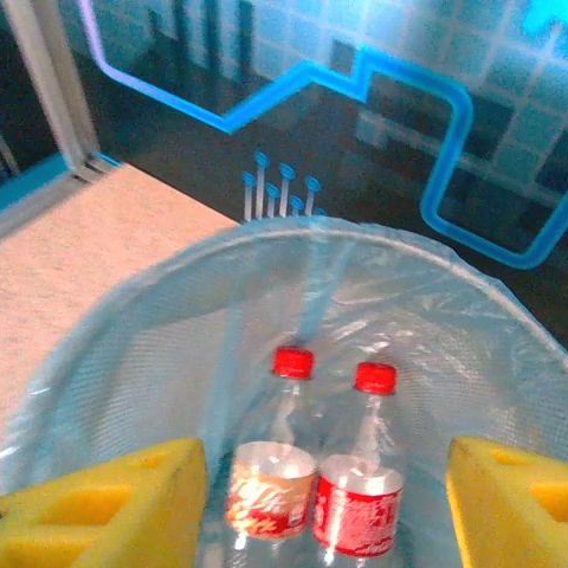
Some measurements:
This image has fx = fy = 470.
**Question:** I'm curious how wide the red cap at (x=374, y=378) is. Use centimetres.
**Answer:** 2.8

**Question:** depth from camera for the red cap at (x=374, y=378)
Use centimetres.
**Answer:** 33.3

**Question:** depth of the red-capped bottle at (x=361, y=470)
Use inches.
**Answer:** 12.8

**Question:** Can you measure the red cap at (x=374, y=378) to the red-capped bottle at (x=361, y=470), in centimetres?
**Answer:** 6.5

